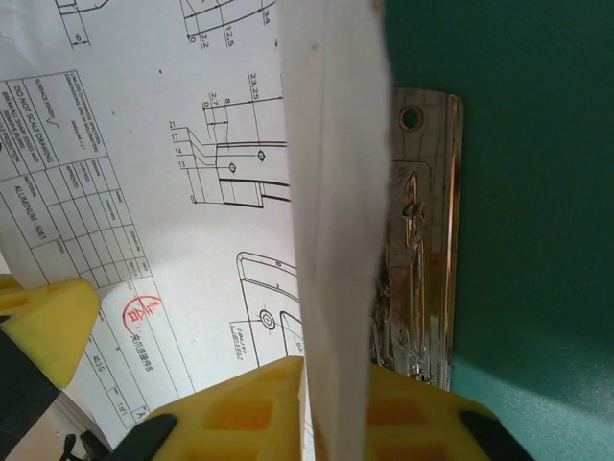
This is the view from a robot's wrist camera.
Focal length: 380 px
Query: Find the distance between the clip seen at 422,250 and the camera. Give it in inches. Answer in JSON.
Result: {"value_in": 3.6}
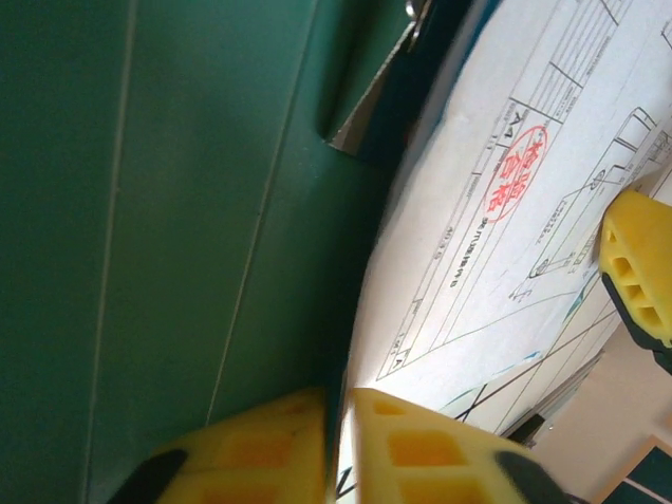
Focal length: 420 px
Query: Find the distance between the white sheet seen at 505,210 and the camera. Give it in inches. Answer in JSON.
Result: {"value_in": 4.3}
